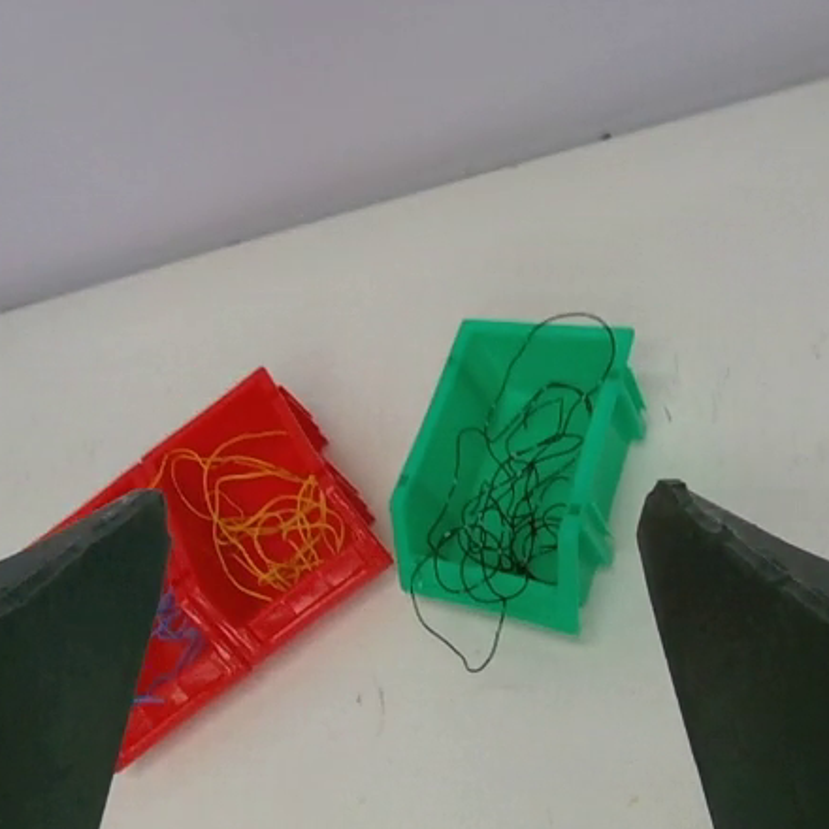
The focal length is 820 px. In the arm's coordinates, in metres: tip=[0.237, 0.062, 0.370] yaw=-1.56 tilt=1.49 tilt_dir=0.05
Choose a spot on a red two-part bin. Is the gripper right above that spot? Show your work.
Red two-part bin: at (223, 628)
Where the gripper would land: (695, 799)
Error right in the image ≈ -0.275 m
Error up in the image ≈ 0.112 m
Image right, in the arm's axes = (cos(yaw), sin(yaw)) = (cos(-1.56), sin(-1.56)) = (0.011, -1.000)
Image up, in the arm's axes = (-sin(yaw), cos(yaw)) = (1.000, 0.011)
Move = error right × image right + error up × image up = -0.275 × (0.011, -1.000) + 0.112 × (1.000, 0.011) = (0.109, 0.276) m
New position = tip + move = (0.237, 0.062) + (0.109, 0.276) = (0.346, 0.338) m
Length of the move = √(0.109² + 0.276²) = 0.297 m
Lined up (within 0.02 m)? 0.297 ≥ 0.02, so no
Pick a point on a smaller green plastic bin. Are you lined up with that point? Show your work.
Smaller green plastic bin: at (560, 358)
Where the gripper would land: (695, 799)
Error right in the image ≈ -0.030 m
Error up in the image ≈ 0.262 m
Image right, in the arm's axes = (cos(yaw), sin(yaw)) = (cos(-1.56), sin(-1.56)) = (0.011, -1.000)
Image up, in the arm's axes = (-sin(yaw), cos(yaw)) = (1.000, 0.011)
Move = error right × image right + error up × image up = -0.030 × (0.011, -1.000) + 0.262 × (1.000, 0.011) = (0.262, 0.033) m
New position = tip + move = (0.237, 0.062) + (0.262, 0.033) = (0.499, 0.095) m
Length of the move = √(0.262² + 0.033²) = 0.264 m
Lined up (within 0.02 m)? 0.264 ≥ 0.02, so no
